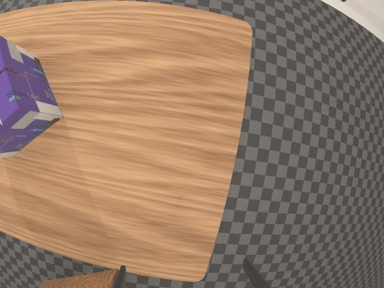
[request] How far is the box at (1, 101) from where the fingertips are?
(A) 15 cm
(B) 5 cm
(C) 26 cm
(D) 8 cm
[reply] A
